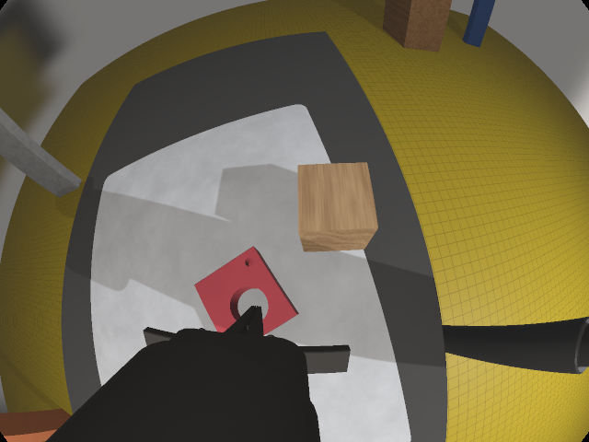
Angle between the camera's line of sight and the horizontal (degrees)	66 deg
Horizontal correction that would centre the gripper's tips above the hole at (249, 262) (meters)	0.04 m
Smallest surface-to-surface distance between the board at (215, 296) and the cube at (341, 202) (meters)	0.04 m
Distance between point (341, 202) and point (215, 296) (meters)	0.14 m
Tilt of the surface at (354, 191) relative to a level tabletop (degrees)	0 deg
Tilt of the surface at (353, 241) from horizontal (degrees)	90 deg
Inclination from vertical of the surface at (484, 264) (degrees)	90 deg
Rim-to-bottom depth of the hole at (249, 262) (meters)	0.01 m
